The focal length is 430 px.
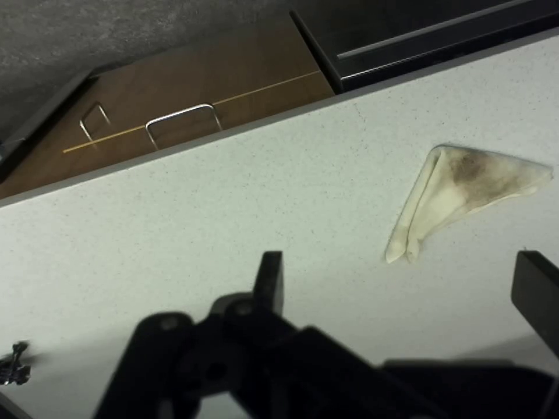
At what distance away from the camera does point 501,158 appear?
1.883ft

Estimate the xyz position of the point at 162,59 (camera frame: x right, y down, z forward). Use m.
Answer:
(-0.307, -0.399, 1.162)

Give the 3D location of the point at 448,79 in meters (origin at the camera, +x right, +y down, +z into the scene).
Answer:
(0.212, -0.164, 0.521)

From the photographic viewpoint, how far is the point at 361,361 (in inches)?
3.45

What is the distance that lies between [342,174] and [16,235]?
1.478 ft

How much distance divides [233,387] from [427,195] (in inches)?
21.25

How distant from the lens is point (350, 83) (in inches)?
22.71

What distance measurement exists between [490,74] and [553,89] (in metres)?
0.095

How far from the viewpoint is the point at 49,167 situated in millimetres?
696

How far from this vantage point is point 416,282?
71.9cm

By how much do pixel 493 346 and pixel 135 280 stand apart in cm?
70.1

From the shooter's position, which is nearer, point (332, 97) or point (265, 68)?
point (332, 97)

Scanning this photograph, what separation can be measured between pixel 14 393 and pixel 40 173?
408 millimetres

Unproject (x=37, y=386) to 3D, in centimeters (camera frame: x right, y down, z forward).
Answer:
(-42.3, 31.3, 78.9)

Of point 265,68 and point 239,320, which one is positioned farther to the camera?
point 265,68

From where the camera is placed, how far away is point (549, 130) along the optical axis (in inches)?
22.33

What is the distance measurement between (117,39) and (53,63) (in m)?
0.218

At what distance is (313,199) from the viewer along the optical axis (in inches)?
24.05

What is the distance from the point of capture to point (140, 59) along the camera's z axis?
4.095 feet

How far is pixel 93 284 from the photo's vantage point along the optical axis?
2.192 ft

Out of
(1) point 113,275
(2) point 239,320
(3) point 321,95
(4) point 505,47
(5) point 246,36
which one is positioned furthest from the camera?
(5) point 246,36

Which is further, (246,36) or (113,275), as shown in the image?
(246,36)

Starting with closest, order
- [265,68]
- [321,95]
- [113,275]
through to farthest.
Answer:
[321,95] < [113,275] < [265,68]
